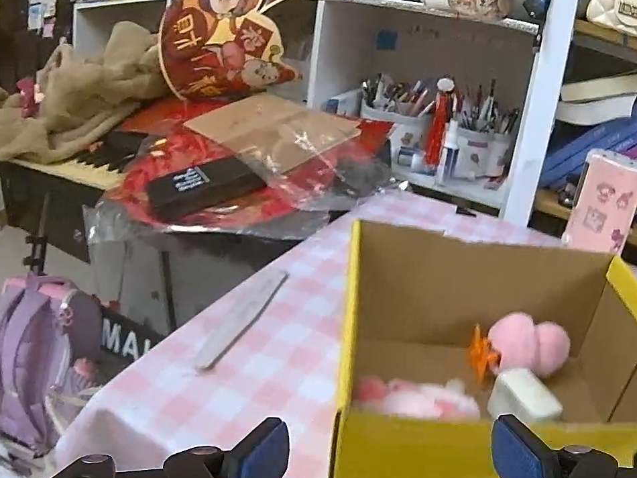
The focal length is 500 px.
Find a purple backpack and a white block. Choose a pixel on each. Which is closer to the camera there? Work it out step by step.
Purple backpack: at (28, 353), depth ≈ 85.2 cm
White block: at (526, 397), depth ≈ 36.7 cm
Comparison: 36.7 < 85.2
Answer: white block
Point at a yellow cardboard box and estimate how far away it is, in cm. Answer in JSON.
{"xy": [432, 474], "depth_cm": 25.3}
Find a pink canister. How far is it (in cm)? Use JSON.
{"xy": [603, 202], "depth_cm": 59.5}
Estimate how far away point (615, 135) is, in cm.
72.6
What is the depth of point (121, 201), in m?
0.61
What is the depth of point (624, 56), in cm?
68.5
